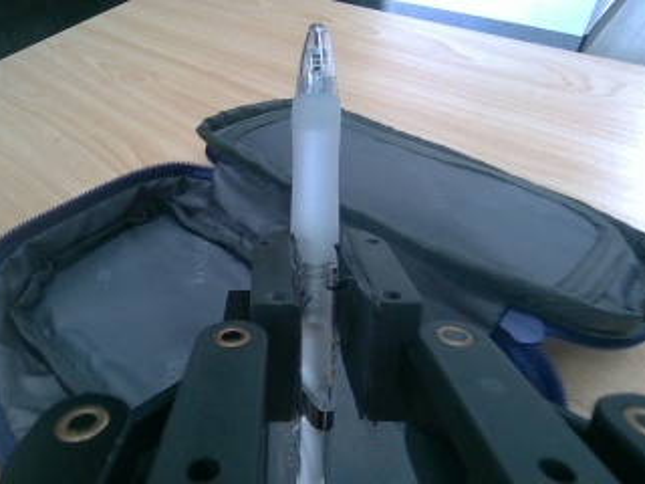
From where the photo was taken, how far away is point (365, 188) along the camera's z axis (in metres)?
0.20

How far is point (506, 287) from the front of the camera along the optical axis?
0.496ft

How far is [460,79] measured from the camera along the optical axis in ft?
1.07

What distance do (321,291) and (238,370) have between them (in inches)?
1.44

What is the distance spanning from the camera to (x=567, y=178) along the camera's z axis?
25.3 cm

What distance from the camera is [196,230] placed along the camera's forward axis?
220 millimetres

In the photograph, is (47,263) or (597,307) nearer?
(597,307)

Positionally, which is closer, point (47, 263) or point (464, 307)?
point (464, 307)

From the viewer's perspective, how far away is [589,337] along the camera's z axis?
147mm

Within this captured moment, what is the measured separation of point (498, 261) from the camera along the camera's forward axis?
0.520 ft

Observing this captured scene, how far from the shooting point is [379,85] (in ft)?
1.07

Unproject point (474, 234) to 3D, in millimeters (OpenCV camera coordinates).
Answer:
(58, -3, 175)

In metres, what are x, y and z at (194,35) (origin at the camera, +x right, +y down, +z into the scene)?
(-0.121, -0.196, 0.403)

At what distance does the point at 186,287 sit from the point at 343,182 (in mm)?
88

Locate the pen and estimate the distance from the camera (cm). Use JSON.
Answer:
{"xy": [315, 152], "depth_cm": 9.6}

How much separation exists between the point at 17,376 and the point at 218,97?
0.779ft

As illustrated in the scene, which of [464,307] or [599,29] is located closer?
[464,307]

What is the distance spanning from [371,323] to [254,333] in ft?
0.07
